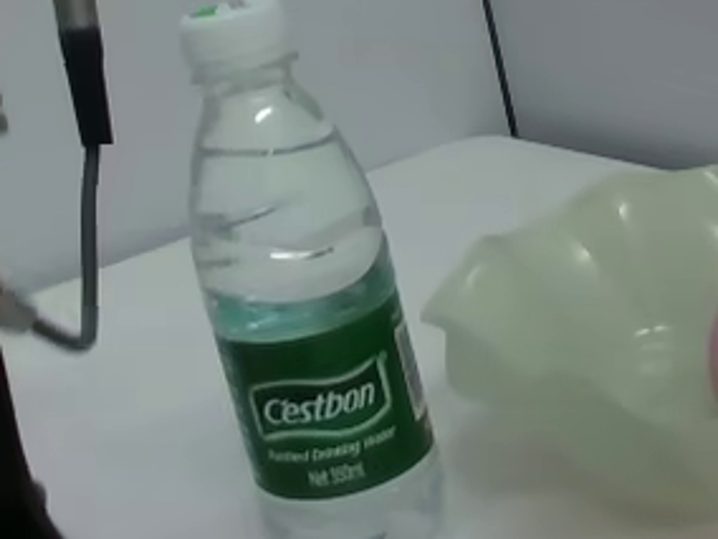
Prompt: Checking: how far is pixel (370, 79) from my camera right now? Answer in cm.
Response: 92.3 cm.

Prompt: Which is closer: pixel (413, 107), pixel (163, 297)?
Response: Pixel (163, 297).

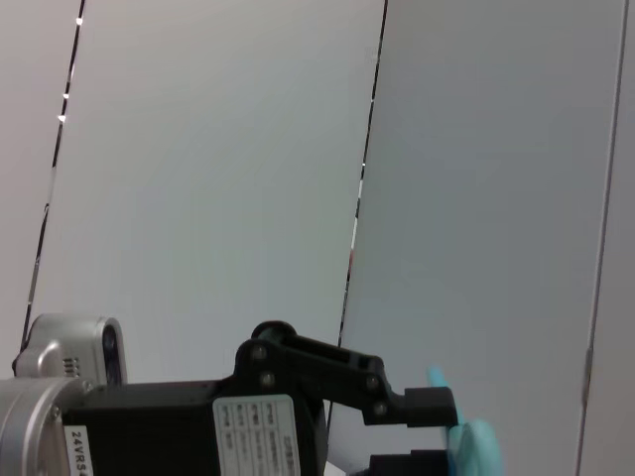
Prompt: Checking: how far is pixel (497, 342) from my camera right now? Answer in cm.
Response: 61.1 cm.

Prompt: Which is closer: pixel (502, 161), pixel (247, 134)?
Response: Pixel (502, 161).

